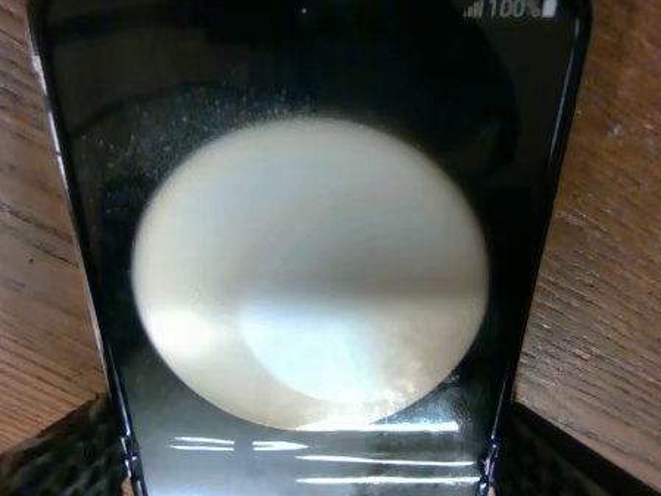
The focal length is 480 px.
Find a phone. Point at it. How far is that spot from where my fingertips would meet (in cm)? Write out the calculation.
Where the fingertips would meet: pixel (313, 424), depth ≈ 9.5 cm
Phone: pixel (175, 65), depth ≈ 6.2 cm
Forward = object depth - fingertip depth = 6.2 - 9.5 = -3.3 cm
Right of the fingertips ≈ -1.8 cm
Down from the fingertips ≈ -5.8 cm
Distance = √(forward² + right² + down²) = √((-3.3)² + (-1.8)² + (-5.8)²) = 6.9 cm
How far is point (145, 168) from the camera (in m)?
0.067
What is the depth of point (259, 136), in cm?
6.4
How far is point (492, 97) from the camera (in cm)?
6.3
